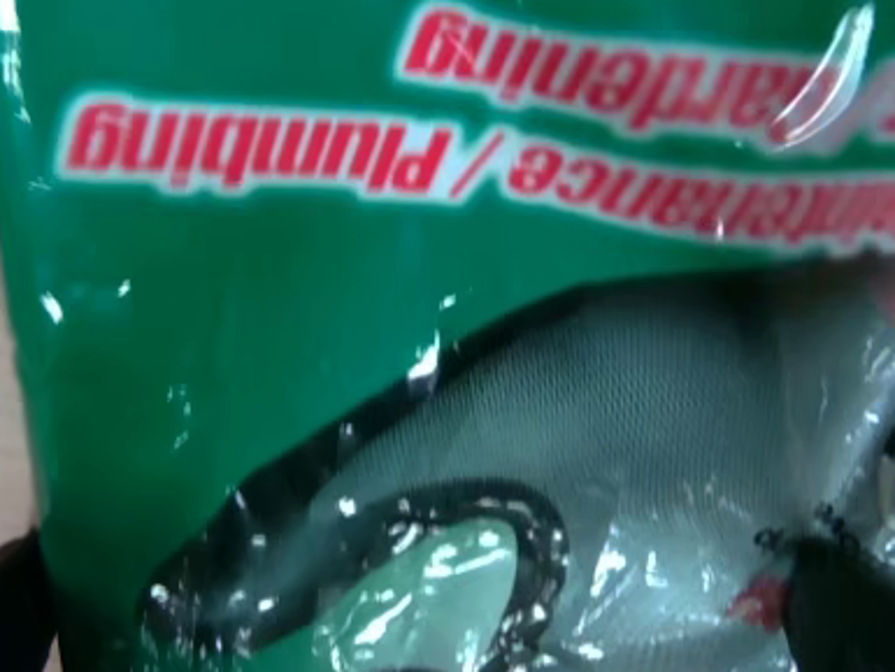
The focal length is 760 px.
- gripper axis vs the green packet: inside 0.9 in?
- No.
